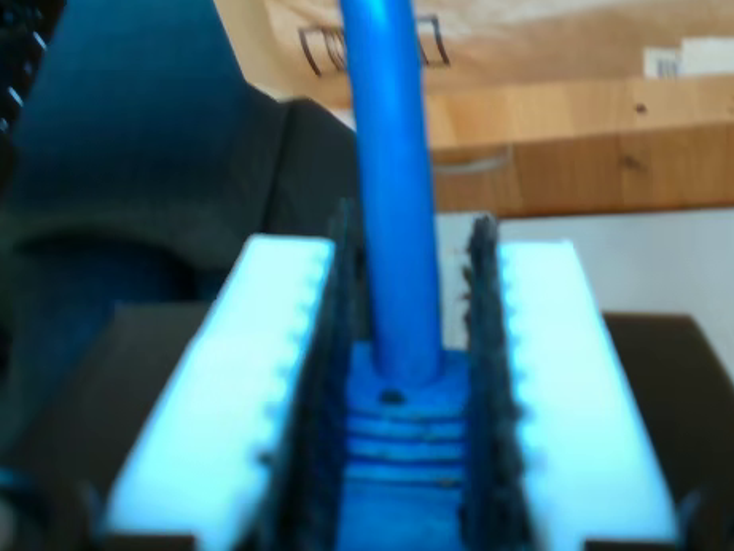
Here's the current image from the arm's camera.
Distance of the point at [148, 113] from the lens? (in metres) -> Its depth is about 1.04 metres.
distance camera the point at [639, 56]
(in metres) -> About 0.51 metres.
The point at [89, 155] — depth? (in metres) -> Around 1.03 metres.
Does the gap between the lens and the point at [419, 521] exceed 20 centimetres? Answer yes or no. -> no
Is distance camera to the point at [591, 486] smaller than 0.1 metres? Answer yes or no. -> yes
